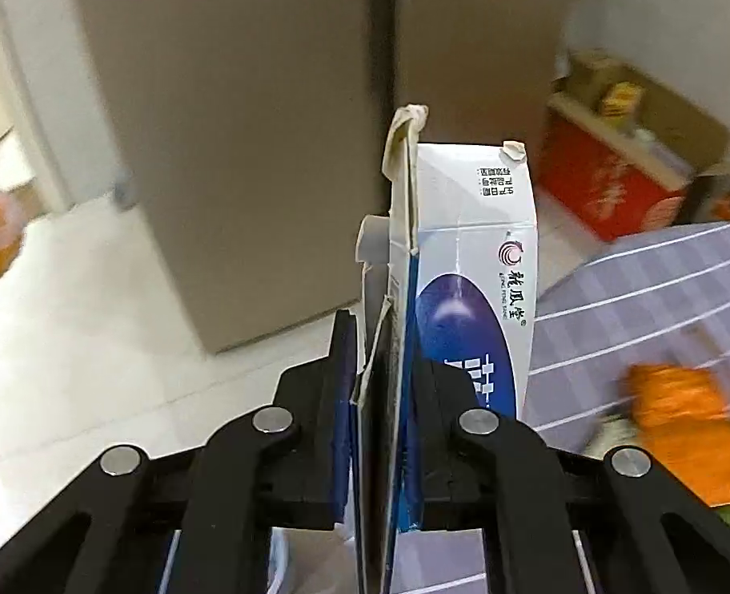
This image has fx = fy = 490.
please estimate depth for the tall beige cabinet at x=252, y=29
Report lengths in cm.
58.4
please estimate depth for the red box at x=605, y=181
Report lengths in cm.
114.8
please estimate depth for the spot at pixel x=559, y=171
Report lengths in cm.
128.0
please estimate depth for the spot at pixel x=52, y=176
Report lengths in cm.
126.8
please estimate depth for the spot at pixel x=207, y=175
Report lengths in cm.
72.6
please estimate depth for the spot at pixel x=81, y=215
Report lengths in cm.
136.3
